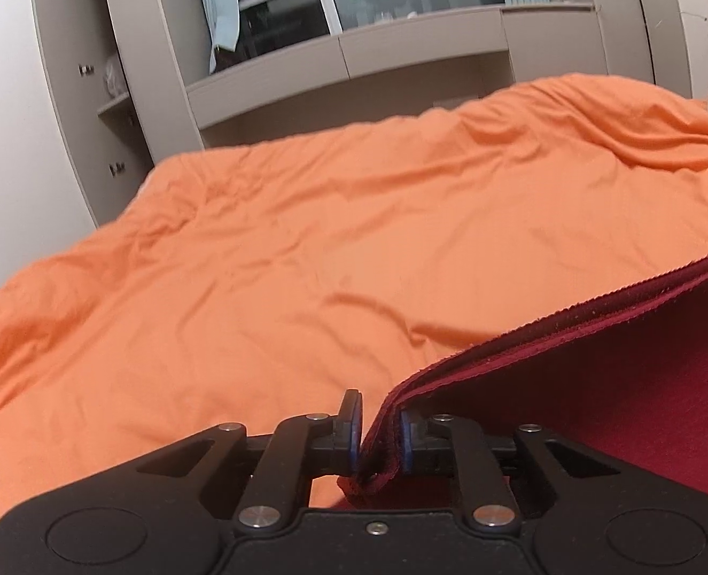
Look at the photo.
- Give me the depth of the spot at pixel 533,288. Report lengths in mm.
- Around 345 millimeters.
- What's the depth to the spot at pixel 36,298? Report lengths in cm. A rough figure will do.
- Around 50 centimeters.
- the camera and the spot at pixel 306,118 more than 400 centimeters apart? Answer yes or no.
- No.
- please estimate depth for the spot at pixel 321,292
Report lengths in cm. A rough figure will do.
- Around 45 centimeters.
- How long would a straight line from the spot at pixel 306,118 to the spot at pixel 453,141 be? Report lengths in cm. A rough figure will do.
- Around 118 centimeters.
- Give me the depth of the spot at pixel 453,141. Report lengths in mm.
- Around 718 millimeters.
